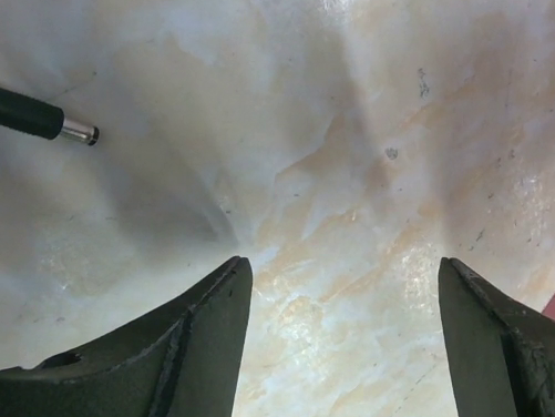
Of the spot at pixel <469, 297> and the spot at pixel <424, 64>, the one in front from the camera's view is the spot at pixel <469, 297>.
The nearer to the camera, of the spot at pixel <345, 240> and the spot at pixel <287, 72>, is the spot at pixel <287, 72>.
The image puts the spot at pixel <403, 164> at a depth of 6.6 inches.
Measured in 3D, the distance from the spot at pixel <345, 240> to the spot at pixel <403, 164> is 1.4 inches.
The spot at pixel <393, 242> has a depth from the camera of 7.3 inches.
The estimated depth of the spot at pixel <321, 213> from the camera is 6.6 inches.
